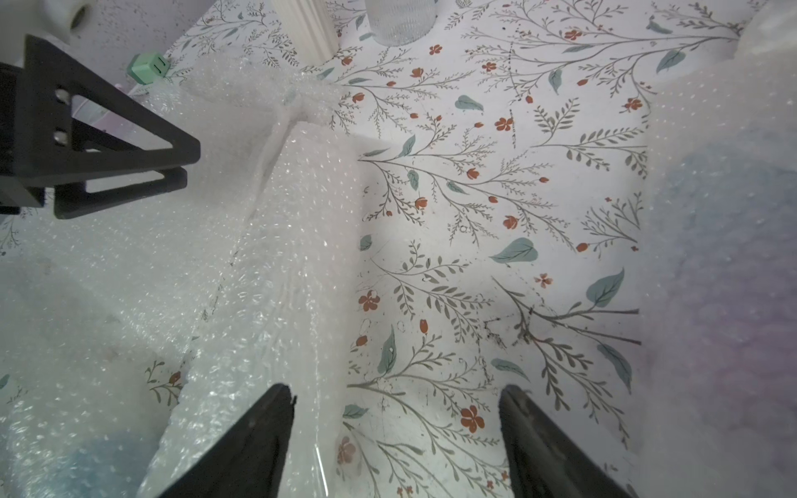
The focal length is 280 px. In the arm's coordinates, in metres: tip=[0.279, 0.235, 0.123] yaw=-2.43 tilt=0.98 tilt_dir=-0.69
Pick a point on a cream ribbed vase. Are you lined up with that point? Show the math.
Cream ribbed vase: at (305, 18)
Spot straight below the gripper: (437, 405)
Offset right in the image ≈ -0.123 m
Offset up in the image ≈ 0.382 m
Image right, in the arm's axes = (cos(yaw), sin(yaw)) = (cos(-2.43), sin(-2.43)) = (-0.757, -0.653)
Image up, in the arm's axes = (-sin(yaw), cos(yaw)) = (0.653, -0.757)
Move = offset right × image right + offset up × image up = -0.123 × (-0.757, -0.653) + 0.382 × (0.653, -0.757) = (0.343, -0.209) m
Goal = tip + move = (0.279, 0.235) + (0.343, -0.209) = (0.622, 0.026) m
Length of the move = √(0.343² + (-0.209)²) = 0.402 m
Lined up (within 0.02 m)? 0.402 ≥ 0.02, so no
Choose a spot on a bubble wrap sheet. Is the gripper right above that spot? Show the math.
Bubble wrap sheet: at (109, 287)
Spot straight below the gripper: (437, 405)
Offset right in the image ≈ -0.344 m
Offset up in the image ≈ 0.102 m
Image right, in the arm's axes = (cos(yaw), sin(yaw)) = (cos(-2.43), sin(-2.43)) = (-0.757, -0.653)
Image up, in the arm's axes = (-sin(yaw), cos(yaw)) = (0.653, -0.757)
Move = offset right × image right + offset up × image up = -0.344 × (-0.757, -0.653) + 0.102 × (0.653, -0.757) = (0.327, 0.147) m
Goal = tip + move = (0.279, 0.235) + (0.327, 0.147) = (0.606, 0.382) m
Length of the move = √(0.327² + 0.147²) = 0.359 m
Lined up (within 0.02 m)? 0.359 ≥ 0.02, so no
